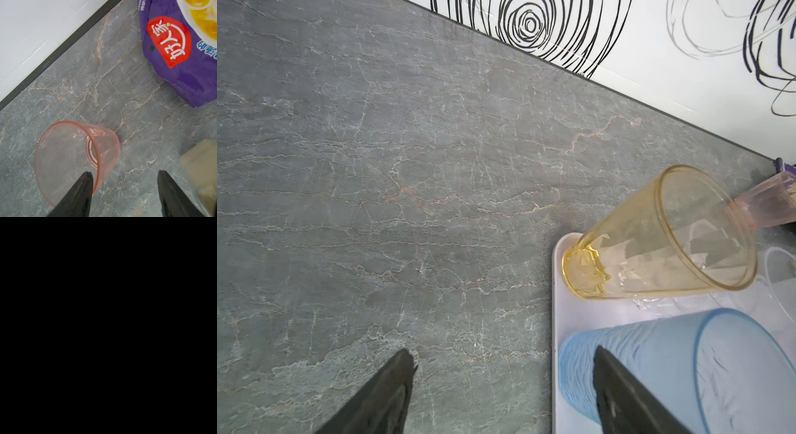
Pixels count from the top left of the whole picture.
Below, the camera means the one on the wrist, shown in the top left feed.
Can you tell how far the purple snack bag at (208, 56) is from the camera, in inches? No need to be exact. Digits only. 5
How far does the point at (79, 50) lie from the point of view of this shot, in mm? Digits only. 225
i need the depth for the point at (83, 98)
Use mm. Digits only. 211
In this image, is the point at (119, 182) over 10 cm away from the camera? Yes.
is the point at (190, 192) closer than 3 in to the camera No.
